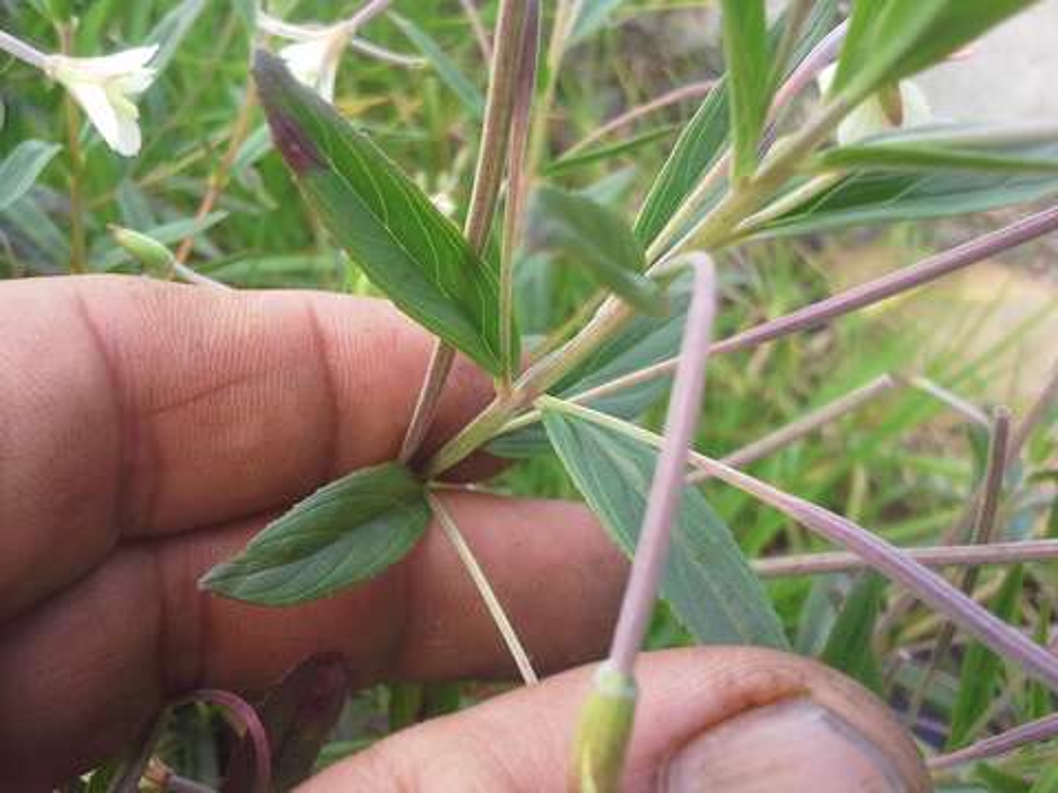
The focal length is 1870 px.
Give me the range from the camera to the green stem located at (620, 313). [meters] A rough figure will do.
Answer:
approx. 0.16 m
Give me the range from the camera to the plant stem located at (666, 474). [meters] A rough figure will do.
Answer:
approx. 0.13 m
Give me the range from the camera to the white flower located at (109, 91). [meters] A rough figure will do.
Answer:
approx. 0.20 m
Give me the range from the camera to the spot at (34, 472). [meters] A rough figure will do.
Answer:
approx. 0.19 m
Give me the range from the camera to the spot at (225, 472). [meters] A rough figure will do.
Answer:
approx. 0.21 m
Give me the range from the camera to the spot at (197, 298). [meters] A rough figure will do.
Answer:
approx. 0.20 m
